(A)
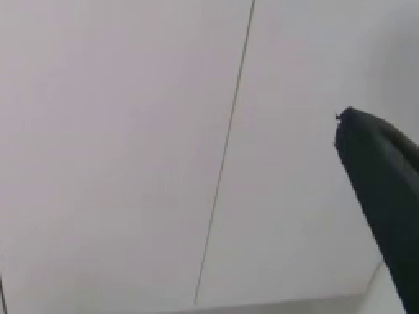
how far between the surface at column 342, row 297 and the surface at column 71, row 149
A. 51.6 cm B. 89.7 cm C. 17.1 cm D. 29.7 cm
A. 51.6 cm

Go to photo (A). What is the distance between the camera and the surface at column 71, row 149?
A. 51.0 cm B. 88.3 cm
A. 51.0 cm

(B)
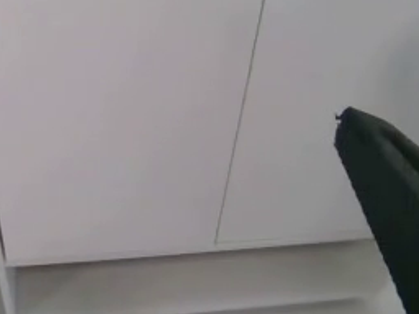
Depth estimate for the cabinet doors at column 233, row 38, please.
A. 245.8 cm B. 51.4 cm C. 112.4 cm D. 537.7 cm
B. 51.4 cm

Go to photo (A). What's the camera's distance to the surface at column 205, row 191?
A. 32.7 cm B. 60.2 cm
B. 60.2 cm

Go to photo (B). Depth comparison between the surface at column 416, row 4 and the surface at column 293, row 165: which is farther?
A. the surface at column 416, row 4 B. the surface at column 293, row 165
B. the surface at column 293, row 165

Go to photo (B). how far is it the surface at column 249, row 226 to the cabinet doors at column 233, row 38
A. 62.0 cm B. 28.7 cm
B. 28.7 cm

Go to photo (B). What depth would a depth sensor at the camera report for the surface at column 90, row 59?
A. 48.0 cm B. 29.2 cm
A. 48.0 cm

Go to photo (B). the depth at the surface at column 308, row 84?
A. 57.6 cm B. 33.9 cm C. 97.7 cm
A. 57.6 cm

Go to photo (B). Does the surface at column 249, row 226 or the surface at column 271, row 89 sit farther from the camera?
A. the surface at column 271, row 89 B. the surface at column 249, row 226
B. the surface at column 249, row 226

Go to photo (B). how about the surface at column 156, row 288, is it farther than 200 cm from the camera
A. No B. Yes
A. No

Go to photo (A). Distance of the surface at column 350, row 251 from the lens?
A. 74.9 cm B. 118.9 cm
A. 74.9 cm

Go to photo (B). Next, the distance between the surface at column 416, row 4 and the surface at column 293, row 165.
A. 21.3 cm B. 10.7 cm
A. 21.3 cm

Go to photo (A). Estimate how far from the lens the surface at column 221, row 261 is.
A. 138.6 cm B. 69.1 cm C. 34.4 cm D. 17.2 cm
B. 69.1 cm

